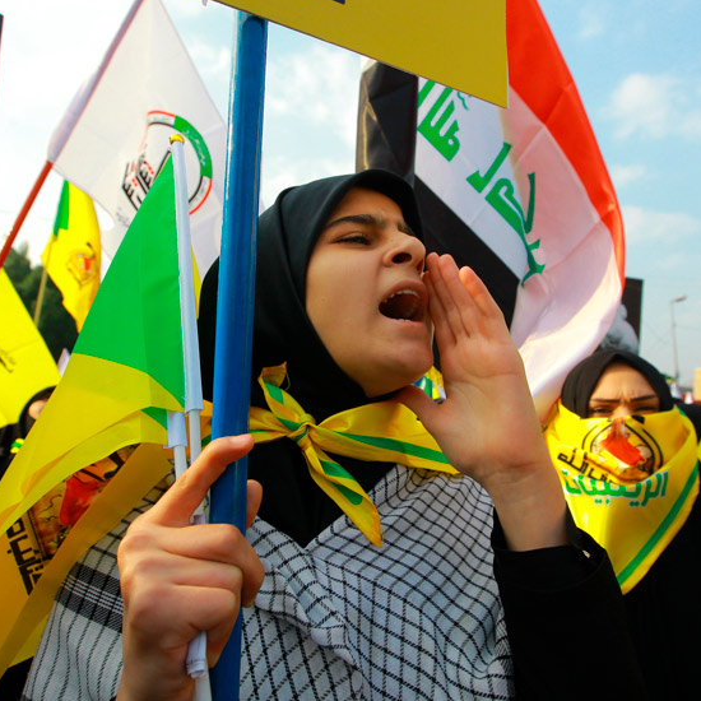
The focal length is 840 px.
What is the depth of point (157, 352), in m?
0.581
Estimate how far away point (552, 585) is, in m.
0.661
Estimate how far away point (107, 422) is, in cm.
58.0
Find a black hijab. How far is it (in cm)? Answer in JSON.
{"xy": [297, 343], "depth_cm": 79.1}
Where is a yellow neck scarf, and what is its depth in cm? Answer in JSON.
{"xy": [347, 441], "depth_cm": 75.0}
